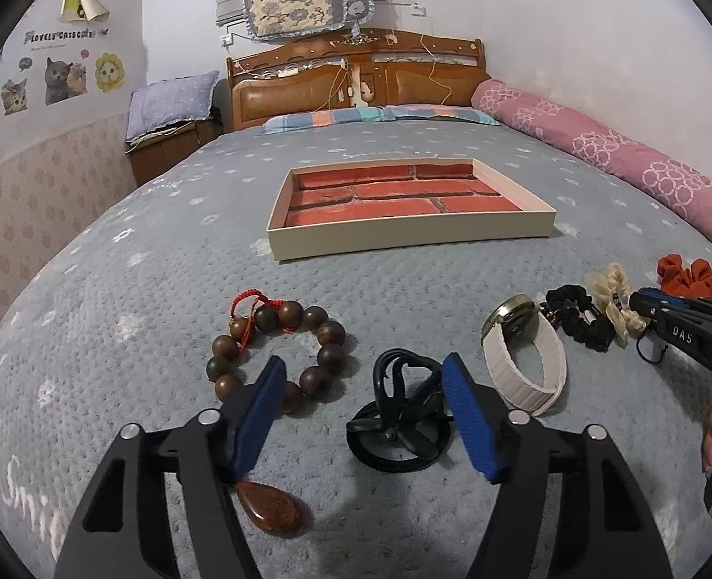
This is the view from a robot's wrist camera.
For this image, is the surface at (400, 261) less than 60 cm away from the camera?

yes

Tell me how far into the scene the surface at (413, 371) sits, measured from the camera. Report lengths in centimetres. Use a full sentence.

In camera coordinates, the surface at (413, 371) has a depth of 18 cm.

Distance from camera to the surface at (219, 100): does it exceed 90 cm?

yes

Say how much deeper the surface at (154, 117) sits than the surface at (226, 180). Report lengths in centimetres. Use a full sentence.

Along the optical axis, the surface at (154, 117) is offset behind the surface at (226, 180) by 70 cm.

